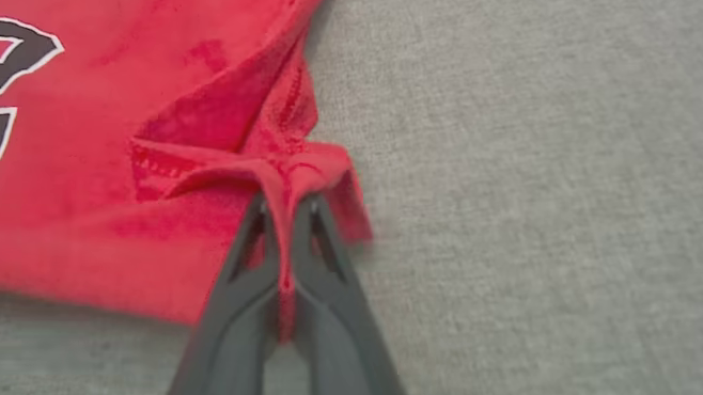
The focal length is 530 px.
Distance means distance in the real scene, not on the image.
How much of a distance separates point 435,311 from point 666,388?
0.05 metres

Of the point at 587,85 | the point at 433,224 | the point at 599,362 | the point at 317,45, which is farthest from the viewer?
the point at 317,45

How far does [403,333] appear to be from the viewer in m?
0.13

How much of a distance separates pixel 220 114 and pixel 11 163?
0.260 feet

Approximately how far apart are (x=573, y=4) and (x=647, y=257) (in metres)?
0.10

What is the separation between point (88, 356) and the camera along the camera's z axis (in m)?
0.14

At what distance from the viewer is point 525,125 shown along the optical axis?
0.16 metres

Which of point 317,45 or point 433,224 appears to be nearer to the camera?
point 433,224

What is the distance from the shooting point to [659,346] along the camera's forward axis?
0.13 meters

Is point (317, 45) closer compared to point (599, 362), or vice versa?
point (599, 362)

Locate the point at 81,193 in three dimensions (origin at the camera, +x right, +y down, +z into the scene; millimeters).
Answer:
(-86, -1, 158)

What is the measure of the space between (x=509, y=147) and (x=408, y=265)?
1.87 inches

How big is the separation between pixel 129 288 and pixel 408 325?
0.07 metres

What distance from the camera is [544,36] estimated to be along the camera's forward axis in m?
0.18

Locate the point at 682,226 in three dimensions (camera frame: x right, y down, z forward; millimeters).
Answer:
(83, 7, 141)

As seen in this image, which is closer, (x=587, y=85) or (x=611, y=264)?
(x=611, y=264)

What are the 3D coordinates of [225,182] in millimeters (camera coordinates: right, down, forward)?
(-35, -5, 144)

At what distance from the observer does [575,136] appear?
0.16m

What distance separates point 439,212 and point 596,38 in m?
0.09

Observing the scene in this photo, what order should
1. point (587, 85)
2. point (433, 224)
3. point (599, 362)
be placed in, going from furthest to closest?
1. point (587, 85)
2. point (433, 224)
3. point (599, 362)

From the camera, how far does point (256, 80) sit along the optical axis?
162mm

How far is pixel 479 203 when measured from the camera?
5.87 inches

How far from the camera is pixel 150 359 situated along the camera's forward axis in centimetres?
13.6
